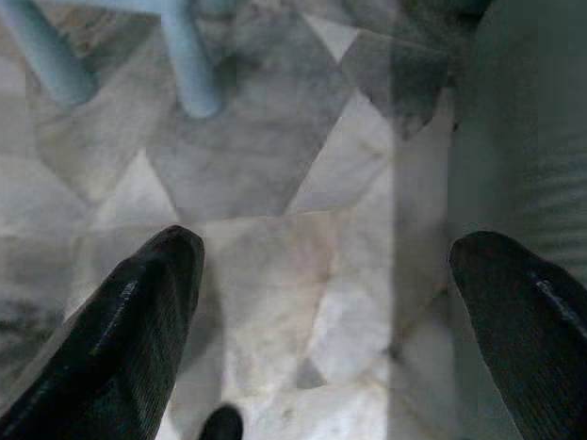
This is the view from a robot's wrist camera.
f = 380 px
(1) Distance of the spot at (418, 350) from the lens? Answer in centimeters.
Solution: approximately 70.1cm
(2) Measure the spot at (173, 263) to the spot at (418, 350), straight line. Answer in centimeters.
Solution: approximately 70.8cm
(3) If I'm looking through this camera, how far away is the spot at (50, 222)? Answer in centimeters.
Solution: approximately 72.0cm
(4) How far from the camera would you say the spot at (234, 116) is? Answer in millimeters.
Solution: approximately 807mm
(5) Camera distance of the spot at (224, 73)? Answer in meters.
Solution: approximately 0.836m
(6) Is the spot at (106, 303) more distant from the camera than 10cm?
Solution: no
